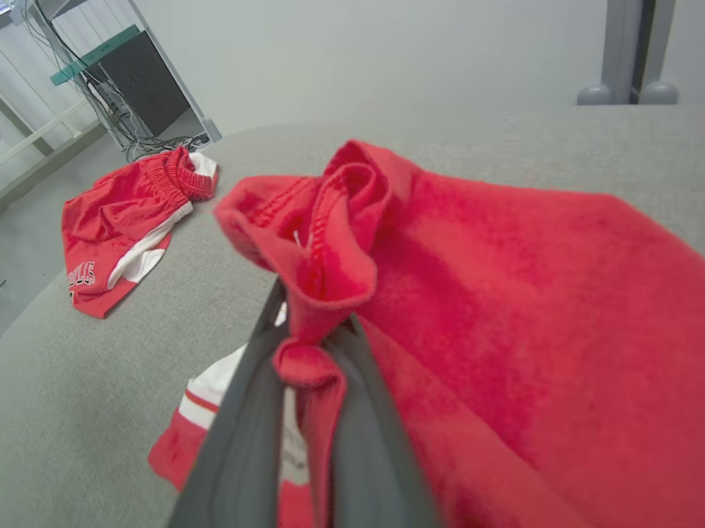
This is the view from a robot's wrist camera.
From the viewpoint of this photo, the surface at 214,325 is 23.4 centimeters away.
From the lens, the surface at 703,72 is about 43.7 centimeters away.
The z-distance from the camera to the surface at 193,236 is 32.2 centimeters.
